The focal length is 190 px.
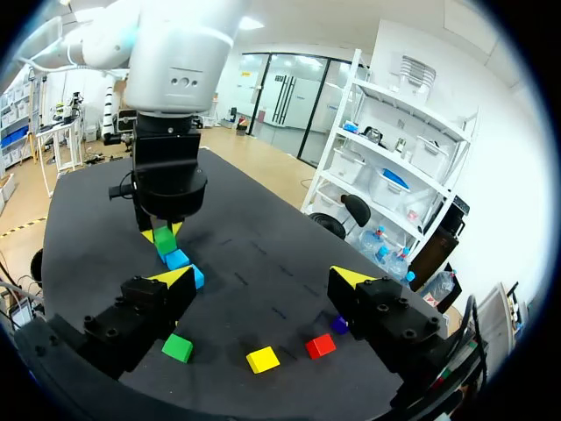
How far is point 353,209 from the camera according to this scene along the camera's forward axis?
1207 millimetres

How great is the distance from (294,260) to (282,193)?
6.208ft

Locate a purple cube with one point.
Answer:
(340,324)

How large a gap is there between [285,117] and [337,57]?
166.6 centimetres

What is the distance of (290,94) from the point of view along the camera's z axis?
3.204 meters

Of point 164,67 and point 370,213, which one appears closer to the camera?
point 164,67

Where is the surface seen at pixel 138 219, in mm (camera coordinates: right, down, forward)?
(-174, 21, 205)

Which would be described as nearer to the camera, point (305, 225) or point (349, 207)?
point (305, 225)

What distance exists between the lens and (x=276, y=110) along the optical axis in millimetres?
3534

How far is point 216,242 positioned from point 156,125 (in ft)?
0.891

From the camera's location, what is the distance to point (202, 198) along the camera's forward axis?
16.9cm

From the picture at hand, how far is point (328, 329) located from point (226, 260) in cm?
22.6

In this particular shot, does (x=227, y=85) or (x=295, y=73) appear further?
(x=227, y=85)

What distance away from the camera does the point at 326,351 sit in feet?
0.636

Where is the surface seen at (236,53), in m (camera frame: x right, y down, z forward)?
(-0.786, -3.689, 3.382)

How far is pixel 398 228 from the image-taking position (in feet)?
4.677

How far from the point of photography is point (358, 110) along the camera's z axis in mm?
1544

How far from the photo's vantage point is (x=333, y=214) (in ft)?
5.252

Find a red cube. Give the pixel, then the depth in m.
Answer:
(321, 345), 0.202 m
